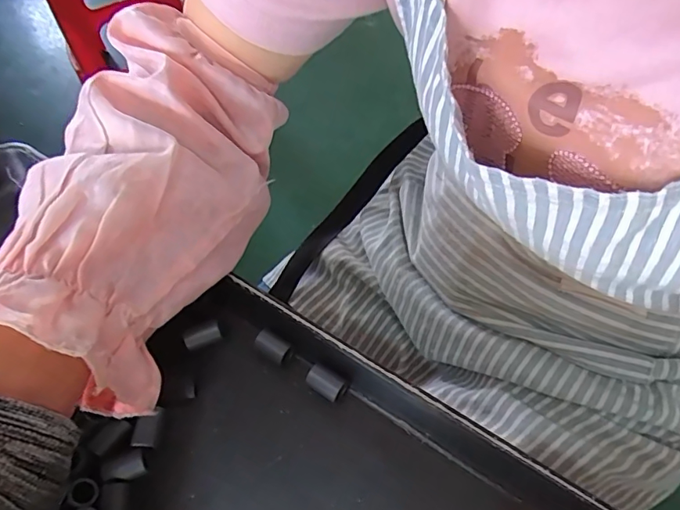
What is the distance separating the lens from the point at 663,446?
0.325 metres

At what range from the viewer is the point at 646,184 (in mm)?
174

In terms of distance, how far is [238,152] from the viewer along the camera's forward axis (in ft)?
0.943

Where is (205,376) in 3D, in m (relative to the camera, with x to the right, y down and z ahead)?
(-0.073, 0.066, 0.267)

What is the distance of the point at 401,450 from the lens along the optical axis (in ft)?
0.807

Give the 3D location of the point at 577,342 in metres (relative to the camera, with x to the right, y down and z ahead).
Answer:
(0.175, 0.065, 0.350)

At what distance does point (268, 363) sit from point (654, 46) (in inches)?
8.93

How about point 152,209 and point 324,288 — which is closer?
point 152,209

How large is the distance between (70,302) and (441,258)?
10.33 inches

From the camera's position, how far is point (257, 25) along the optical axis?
264mm

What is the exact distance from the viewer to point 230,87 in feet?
0.922

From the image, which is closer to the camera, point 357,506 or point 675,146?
point 675,146

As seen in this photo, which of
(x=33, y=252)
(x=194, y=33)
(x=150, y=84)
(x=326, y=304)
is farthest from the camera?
(x=326, y=304)

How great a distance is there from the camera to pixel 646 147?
170mm

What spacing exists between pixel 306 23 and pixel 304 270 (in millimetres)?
250

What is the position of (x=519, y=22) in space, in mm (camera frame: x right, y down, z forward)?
(79, -102, 210)

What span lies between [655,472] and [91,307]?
1.184 feet

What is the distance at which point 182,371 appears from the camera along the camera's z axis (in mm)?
265

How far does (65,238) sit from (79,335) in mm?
45

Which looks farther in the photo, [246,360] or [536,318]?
[536,318]

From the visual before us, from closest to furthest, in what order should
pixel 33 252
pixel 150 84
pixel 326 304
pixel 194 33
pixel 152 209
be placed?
pixel 33 252 → pixel 152 209 → pixel 150 84 → pixel 194 33 → pixel 326 304

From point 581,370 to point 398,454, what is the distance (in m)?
0.176

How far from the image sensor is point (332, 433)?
252 mm
